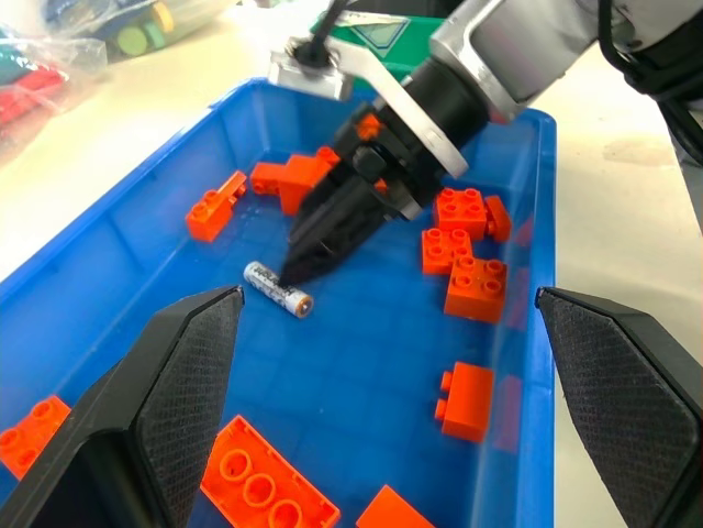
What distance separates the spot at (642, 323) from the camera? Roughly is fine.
3 inches.
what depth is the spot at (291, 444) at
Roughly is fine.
8 inches.
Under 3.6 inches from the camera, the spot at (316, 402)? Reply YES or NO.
NO.
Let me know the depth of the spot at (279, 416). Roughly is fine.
8 inches.
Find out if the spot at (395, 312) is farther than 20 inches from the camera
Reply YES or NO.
NO.
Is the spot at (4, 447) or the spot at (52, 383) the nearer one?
The spot at (4, 447).
